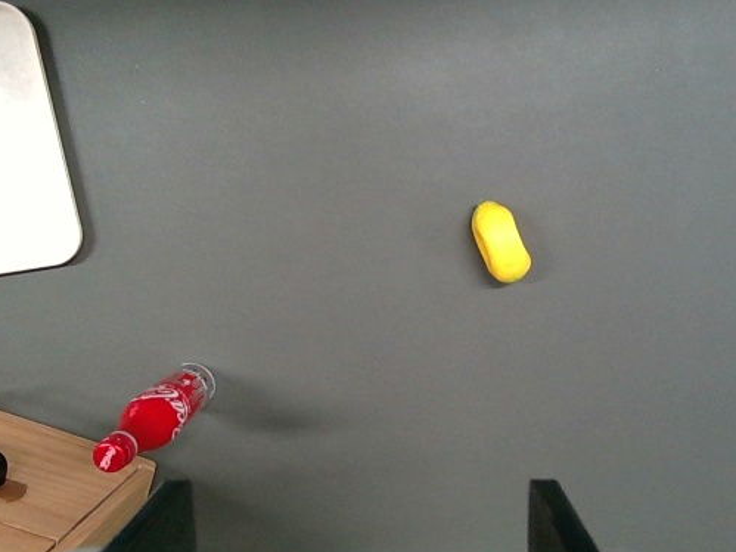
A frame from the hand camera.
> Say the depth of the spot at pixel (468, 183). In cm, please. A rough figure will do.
~60 cm
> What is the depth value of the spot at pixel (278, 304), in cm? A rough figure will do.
~63 cm
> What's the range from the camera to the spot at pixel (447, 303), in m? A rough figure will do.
~0.62 m
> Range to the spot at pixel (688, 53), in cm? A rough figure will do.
~58 cm
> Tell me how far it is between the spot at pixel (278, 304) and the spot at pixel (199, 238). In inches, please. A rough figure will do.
~4 in
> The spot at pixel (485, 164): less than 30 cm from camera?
no
